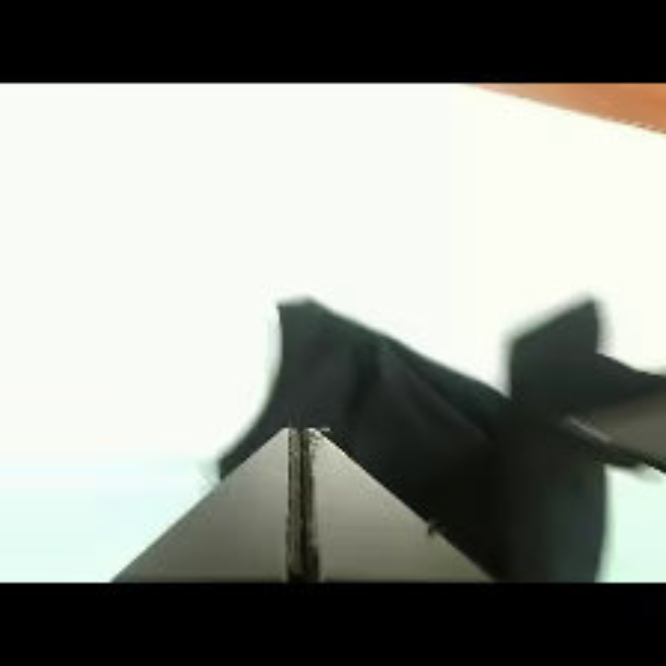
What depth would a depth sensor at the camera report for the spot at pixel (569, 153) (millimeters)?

748

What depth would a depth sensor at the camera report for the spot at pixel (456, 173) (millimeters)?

680

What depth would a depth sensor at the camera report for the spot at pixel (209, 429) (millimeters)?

522

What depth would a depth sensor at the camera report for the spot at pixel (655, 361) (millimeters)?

722

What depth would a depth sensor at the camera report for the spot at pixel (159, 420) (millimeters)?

510

